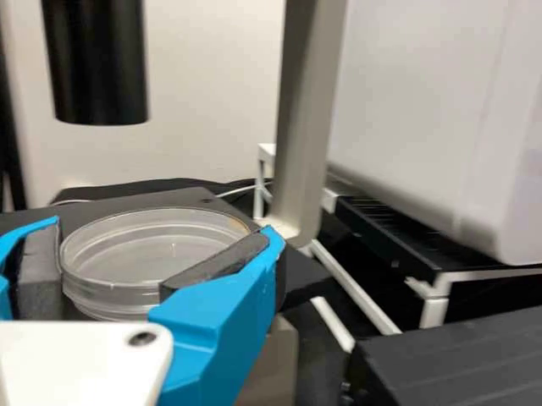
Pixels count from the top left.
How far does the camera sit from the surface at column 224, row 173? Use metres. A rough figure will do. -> Approximately 0.89m
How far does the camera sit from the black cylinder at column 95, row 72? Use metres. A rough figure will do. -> Approximately 0.17m
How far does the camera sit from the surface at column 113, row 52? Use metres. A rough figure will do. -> Approximately 0.17m
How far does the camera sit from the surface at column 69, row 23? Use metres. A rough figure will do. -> Approximately 0.16m
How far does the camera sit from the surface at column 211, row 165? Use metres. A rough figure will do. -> Approximately 0.87m
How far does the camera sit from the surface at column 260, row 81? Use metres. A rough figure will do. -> Approximately 0.85m
